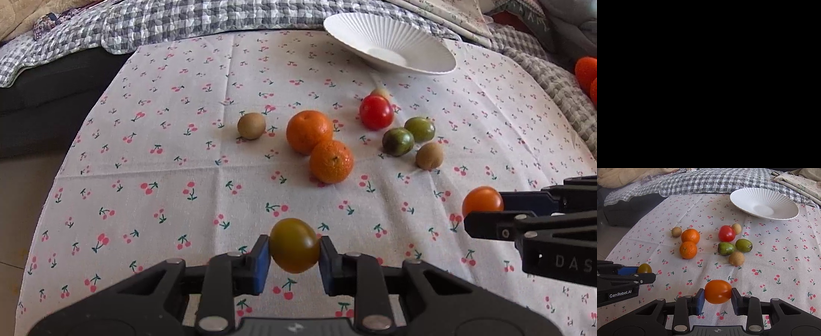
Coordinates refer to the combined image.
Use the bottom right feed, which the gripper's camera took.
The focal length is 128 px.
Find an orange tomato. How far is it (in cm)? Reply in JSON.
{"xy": [718, 294], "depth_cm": 13.3}
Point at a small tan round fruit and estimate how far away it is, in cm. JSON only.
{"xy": [676, 231], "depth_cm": 30.8}
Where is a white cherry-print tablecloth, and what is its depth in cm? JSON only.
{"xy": [794, 262], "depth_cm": 23.3}
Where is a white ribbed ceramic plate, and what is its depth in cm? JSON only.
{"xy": [783, 200], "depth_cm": 35.8}
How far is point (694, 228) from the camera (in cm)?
33.6
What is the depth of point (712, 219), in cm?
35.4
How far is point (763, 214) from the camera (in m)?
0.346
